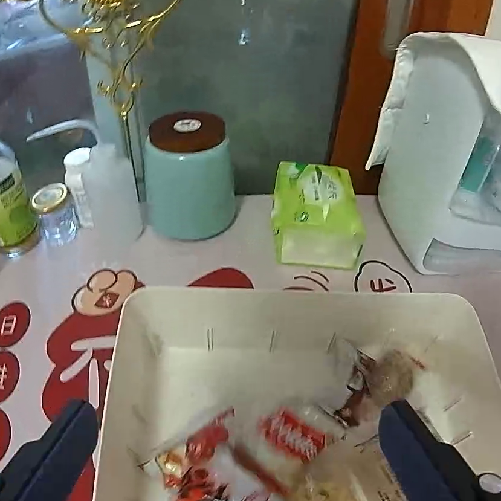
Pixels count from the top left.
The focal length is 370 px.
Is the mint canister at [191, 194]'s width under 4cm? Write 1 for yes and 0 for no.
0
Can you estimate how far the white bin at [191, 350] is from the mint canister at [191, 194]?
The distance is about 17.3cm.
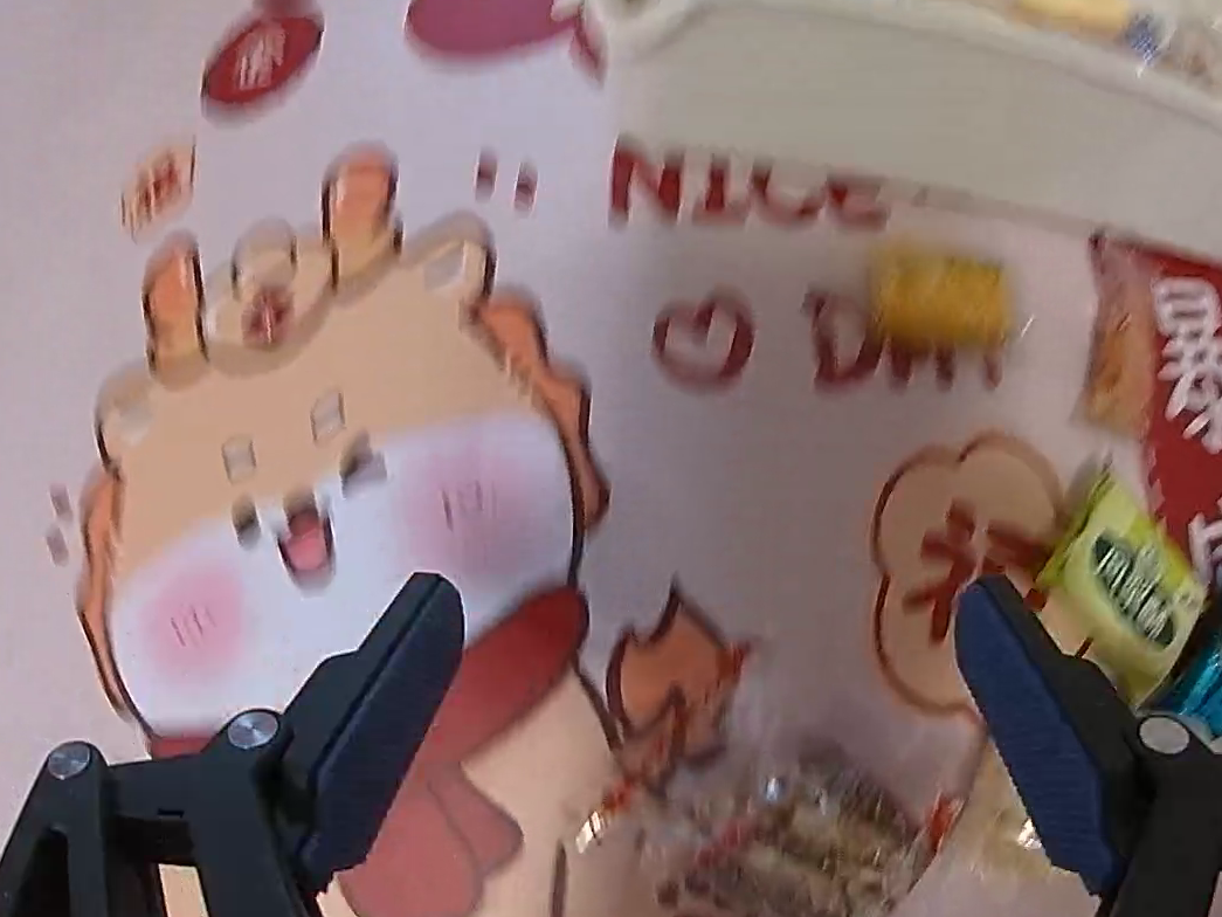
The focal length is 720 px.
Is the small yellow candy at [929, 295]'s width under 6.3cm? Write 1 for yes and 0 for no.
1
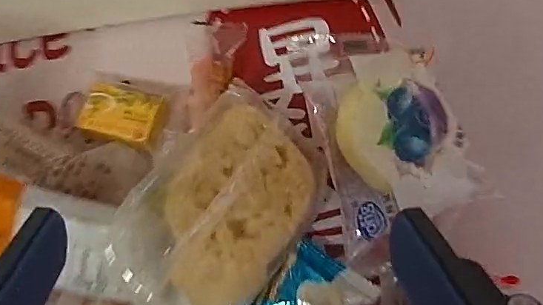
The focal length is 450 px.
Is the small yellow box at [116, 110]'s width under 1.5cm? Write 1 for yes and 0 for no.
0
